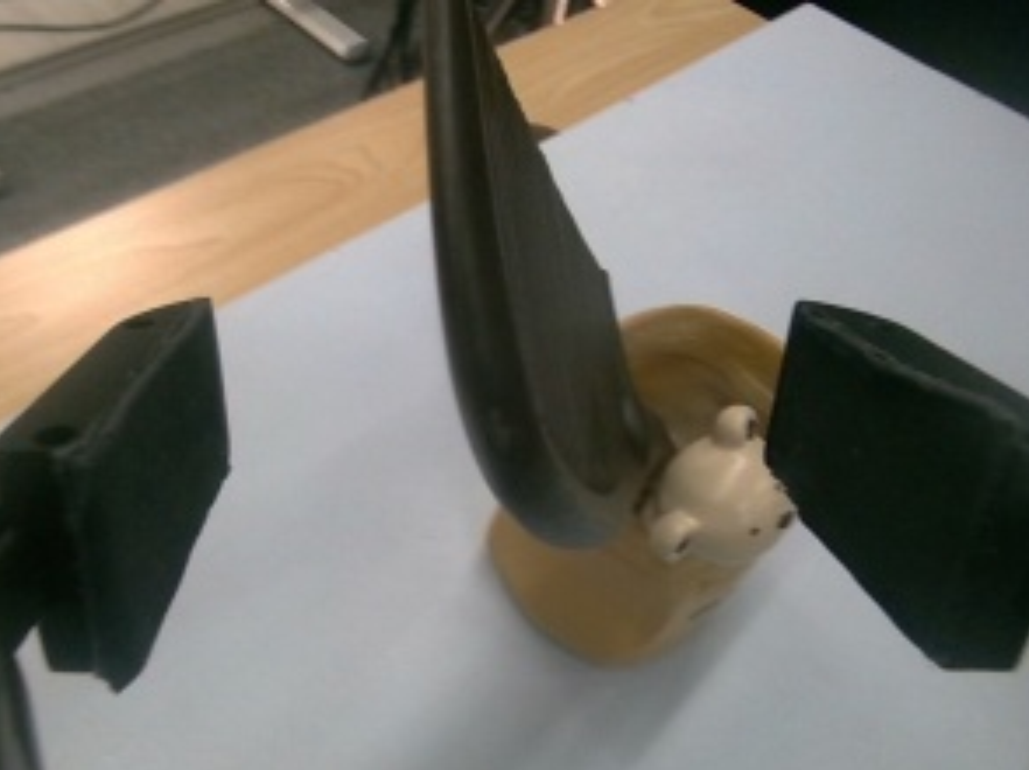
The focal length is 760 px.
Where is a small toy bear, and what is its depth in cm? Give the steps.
Position in the image: (722, 512)
Edges: (678, 455), (769, 547)
Apparent size = √((769 - 678)² + (547 - 455)²) = 129 px
Real size ≈ 2.6 cm
Depth = focal length · real size / apparent size = 760 · 2.6 / 129 = 15.3 cm
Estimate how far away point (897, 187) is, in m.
0.391
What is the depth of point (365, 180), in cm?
37.9
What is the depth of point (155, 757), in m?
0.204
